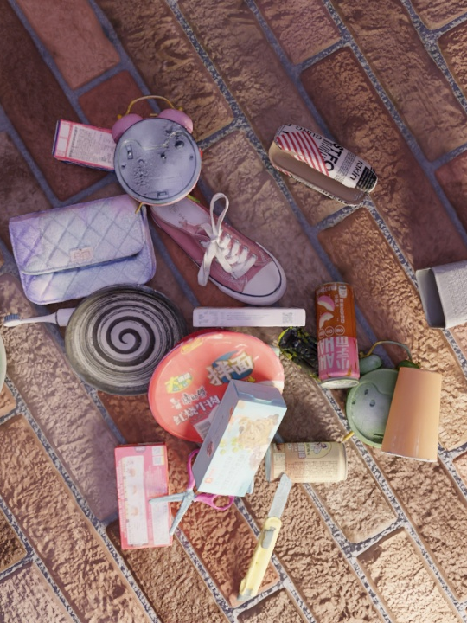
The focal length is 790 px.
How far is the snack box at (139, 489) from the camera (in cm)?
117.4
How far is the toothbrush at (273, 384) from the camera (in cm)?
117.7
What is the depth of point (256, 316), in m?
1.129
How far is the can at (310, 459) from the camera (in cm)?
116.5
